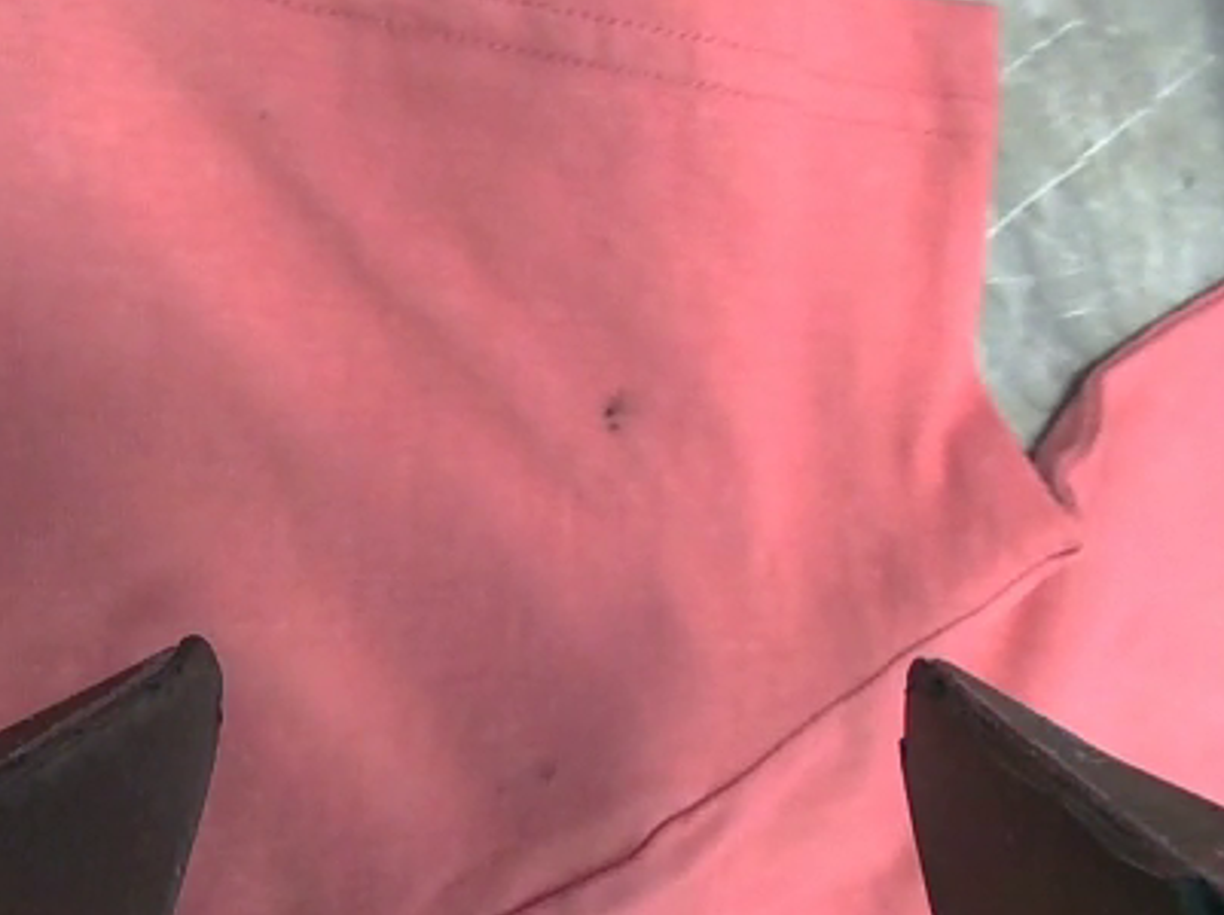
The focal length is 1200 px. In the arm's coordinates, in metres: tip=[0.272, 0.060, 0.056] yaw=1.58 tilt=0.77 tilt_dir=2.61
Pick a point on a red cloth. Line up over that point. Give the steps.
Red cloth: at (413, 285)
Going straight down, the gripper lands at: (436, 585)
Offset right in the picture ≈ -0.003 m
Offset up in the picture ≈ 0.046 m
Picture right, in the arm's axes = (cos(yaw), sin(yaw)) = (cos(1.58), sin(1.58)) = (-0.009, 1.000)
Picture up, in the arm's axes = (-sin(yaw), cos(yaw)) = (-1.000, -0.009)
Move = offset right × picture right + offset up × picture up = -0.003 × (-0.009, 1.000) + 0.046 × (-1.000, -0.009) = (-0.046, -0.003) m
Target = tip + move = (0.272, 0.060) + (-0.046, -0.003) = (0.226, 0.057) m
Length of the move = √((-0.046)² + (-0.003)²) = 0.046 m
Lined up already (within 0.02 m)? 0.046 ≥ 0.02, so no
